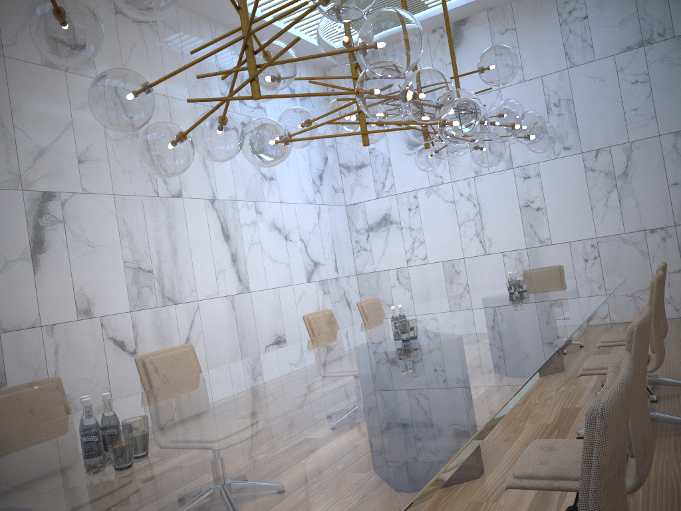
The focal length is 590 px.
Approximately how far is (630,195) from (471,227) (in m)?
2.31

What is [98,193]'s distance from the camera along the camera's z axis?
6076 mm

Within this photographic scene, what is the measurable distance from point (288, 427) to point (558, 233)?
7738mm

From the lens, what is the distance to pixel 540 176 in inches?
349

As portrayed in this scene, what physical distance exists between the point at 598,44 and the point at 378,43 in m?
7.26

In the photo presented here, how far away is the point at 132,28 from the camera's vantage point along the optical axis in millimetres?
6810

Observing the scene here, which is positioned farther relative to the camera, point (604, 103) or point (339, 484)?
point (604, 103)

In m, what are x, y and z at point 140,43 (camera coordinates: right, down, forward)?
(-2.33, -2.47, 6.89)

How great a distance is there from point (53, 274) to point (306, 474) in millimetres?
4864

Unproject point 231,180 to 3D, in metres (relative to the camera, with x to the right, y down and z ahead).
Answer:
(-1.47, -1.01, 7.93)

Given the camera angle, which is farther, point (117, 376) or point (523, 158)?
point (523, 158)

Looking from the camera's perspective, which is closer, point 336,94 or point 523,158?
point 336,94

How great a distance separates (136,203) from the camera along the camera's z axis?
6473 mm

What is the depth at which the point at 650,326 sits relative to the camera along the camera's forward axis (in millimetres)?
2082

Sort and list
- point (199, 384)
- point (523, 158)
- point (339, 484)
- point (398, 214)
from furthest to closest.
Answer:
1. point (398, 214)
2. point (523, 158)
3. point (199, 384)
4. point (339, 484)

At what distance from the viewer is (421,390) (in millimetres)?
2124

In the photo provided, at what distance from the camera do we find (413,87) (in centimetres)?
288

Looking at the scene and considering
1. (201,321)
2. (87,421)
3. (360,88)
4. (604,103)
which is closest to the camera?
(87,421)

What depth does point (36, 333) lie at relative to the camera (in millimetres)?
5280

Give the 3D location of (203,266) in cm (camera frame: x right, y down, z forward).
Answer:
(-168, 13, 722)

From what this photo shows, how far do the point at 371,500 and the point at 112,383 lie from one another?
529 cm

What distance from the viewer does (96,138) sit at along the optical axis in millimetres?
6151

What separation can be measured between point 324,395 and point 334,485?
1011 millimetres
